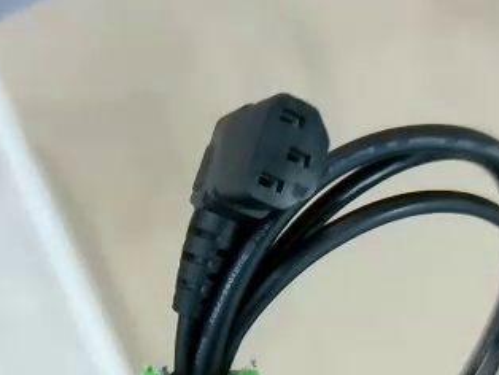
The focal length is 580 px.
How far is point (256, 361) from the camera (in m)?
0.422
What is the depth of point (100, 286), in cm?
41.2
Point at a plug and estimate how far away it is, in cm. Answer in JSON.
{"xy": [264, 159], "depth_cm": 12.3}
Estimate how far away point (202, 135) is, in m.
0.404
